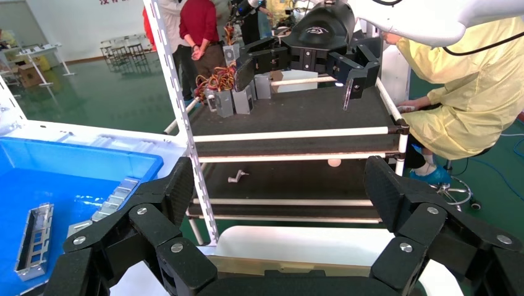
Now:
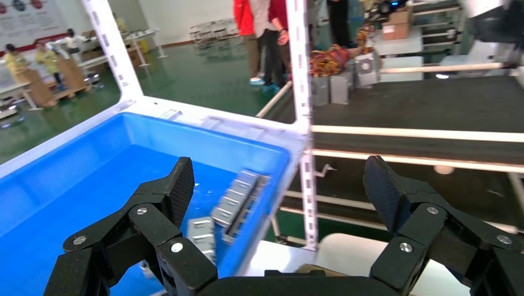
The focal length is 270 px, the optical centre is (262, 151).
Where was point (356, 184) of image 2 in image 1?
[266, 185]
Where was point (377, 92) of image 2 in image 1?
[275, 102]
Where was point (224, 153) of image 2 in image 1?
[108, 166]
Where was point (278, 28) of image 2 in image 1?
[191, 43]
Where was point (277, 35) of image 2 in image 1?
[190, 51]
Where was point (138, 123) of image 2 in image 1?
[18, 146]
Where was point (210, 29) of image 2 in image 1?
[123, 44]
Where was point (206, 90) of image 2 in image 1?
[123, 108]
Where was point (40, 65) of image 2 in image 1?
out of view
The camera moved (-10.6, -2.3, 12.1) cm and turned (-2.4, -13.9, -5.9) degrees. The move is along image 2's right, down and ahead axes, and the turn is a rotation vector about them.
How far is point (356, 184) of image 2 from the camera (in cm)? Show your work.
In image 1: (266, 185)
Lens distortion: small
With the camera's turn undone = (266, 185) rotated by (2.4, 13.9, 5.9) degrees = (330, 178)
Shift in x = 330 - 356 = -26 px
Pixels from centre = 330 - 262 = 68 px
Depth = (focal length · move right - pixels from centre · move ahead) / shift = (270 · (-10.6) - 68 · 12.1) / (-26) = (-2862 - 822.8) / (-26) = -3684.8 / (-26) = 141.7 cm
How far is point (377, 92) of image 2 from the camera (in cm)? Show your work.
In image 1: (275, 102)
Lens distortion: small
With the camera's turn undone = (275, 102) rotated by (2.4, 13.9, 5.9) degrees = (349, 93)
Shift in x = 349 - 377 = -28 px
Pixels from centre = 349 - 262 = 87 px
Depth = (focal length · move right - pixels from centre · move ahead) / shift = (270 · (-10.6) - 87 · 12.1) / (-28) = (-2862 - 1052.7) / (-28) = -3914.7 / (-28) = 139.8 cm
